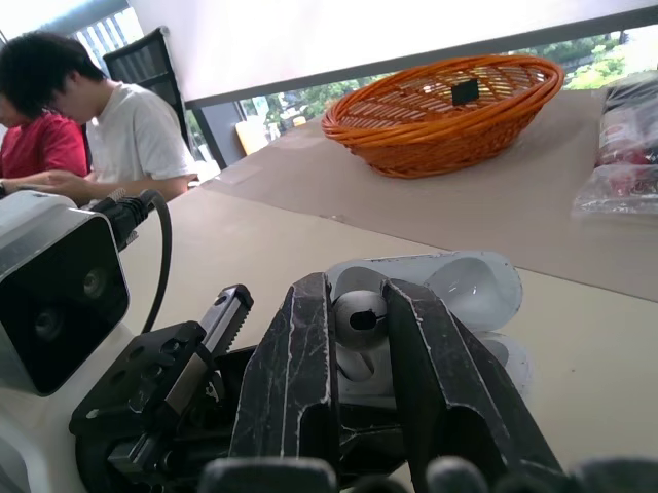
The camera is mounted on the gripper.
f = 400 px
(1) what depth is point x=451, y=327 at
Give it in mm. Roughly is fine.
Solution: 72 mm
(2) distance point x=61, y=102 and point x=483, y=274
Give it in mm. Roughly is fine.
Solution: 1282 mm
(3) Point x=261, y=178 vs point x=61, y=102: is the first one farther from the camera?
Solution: no
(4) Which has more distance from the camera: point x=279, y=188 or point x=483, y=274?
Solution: point x=279, y=188
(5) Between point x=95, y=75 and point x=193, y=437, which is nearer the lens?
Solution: point x=193, y=437
